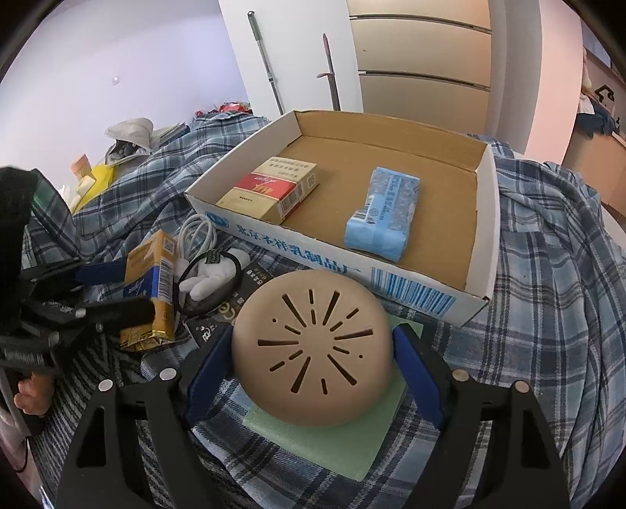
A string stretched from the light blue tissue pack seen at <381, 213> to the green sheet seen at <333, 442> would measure 13.8 cm.
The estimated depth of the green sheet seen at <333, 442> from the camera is 9.2 cm.
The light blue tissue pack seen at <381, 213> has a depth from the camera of 15.1 cm.
